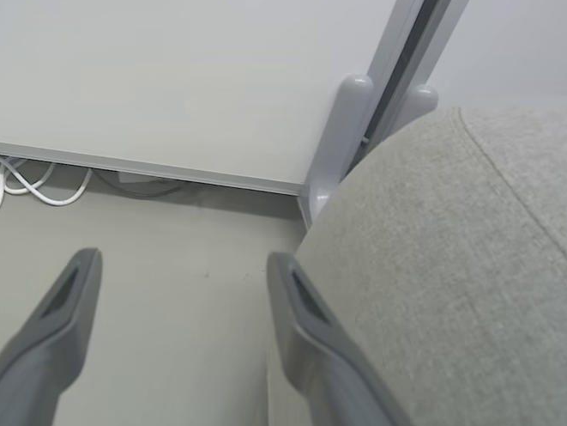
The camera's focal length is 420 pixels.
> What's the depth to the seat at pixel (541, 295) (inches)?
About 5.7 in.
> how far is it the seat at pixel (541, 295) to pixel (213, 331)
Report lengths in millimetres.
Roughly 386 mm in a straight line.
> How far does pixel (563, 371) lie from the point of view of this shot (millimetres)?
Looks like 127 mm.
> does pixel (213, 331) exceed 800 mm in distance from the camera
Nope
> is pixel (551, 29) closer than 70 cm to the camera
Yep
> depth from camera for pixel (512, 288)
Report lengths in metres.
Approximately 0.152 m.
